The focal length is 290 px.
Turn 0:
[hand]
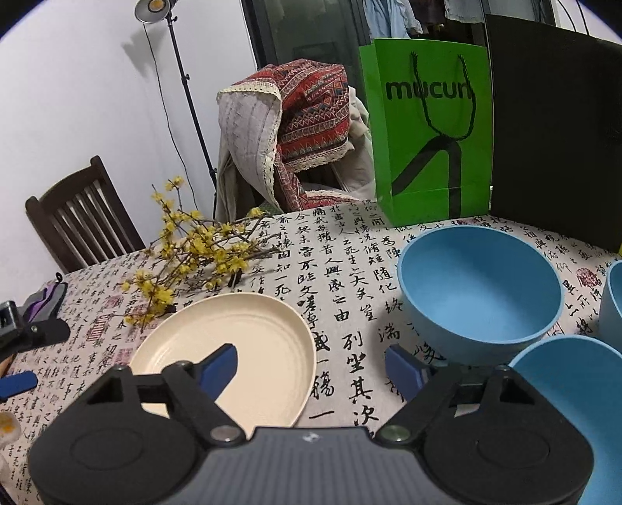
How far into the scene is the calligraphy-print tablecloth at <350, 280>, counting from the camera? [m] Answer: 0.353m
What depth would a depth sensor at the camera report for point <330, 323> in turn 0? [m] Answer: 0.303m
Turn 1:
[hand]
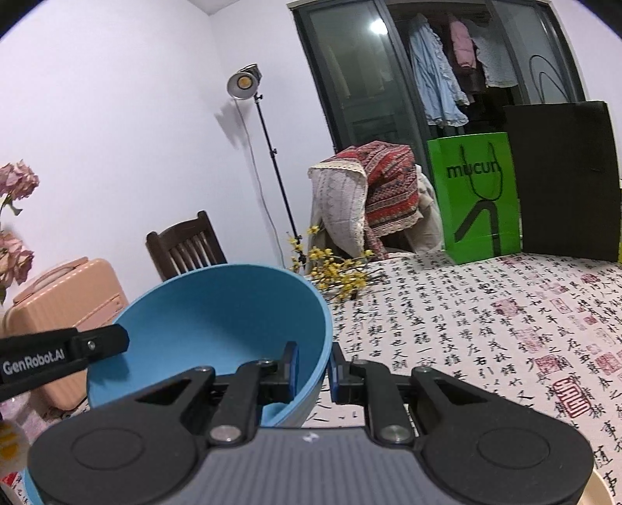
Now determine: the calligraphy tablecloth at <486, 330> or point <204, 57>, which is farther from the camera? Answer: point <204, 57>
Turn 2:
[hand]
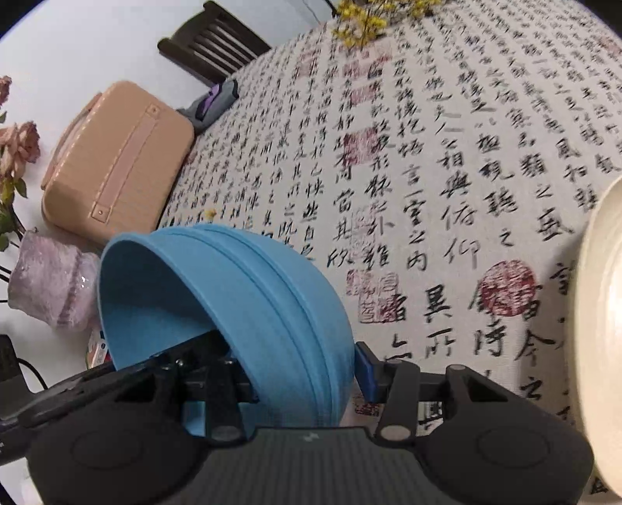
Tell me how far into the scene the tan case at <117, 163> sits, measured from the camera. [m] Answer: 0.402m
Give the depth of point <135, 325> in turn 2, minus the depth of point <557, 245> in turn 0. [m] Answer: -0.158m
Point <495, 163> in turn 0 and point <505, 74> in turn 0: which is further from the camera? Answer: point <495, 163> in turn 0
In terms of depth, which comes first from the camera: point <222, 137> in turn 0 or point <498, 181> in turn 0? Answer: point <498, 181> in turn 0
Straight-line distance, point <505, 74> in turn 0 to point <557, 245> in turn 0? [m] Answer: 0.266m
